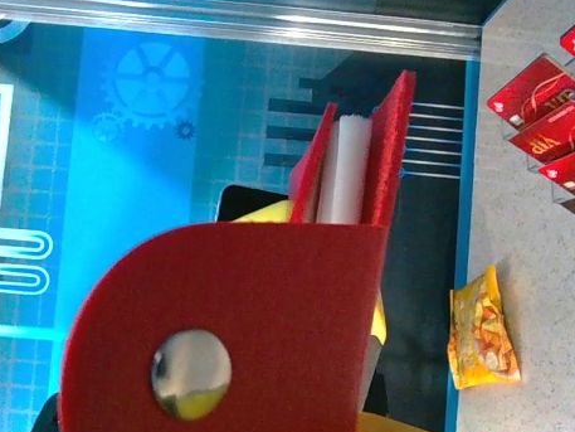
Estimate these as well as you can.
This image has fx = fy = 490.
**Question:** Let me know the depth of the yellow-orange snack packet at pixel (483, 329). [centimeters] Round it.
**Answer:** 57

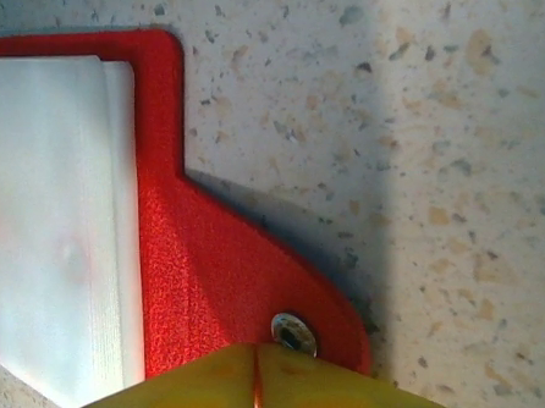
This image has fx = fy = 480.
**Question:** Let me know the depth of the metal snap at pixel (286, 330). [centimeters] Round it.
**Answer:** 9

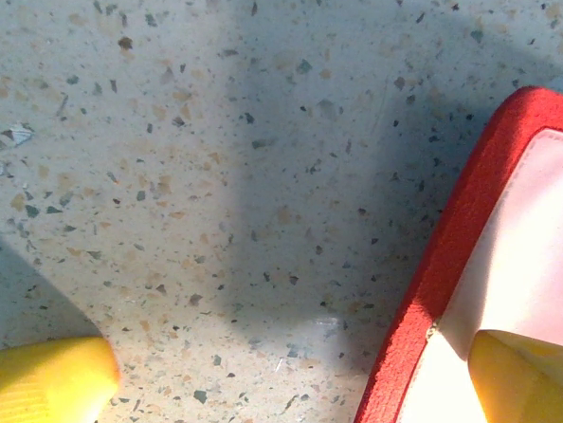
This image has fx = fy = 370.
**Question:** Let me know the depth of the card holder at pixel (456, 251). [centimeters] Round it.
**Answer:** 8

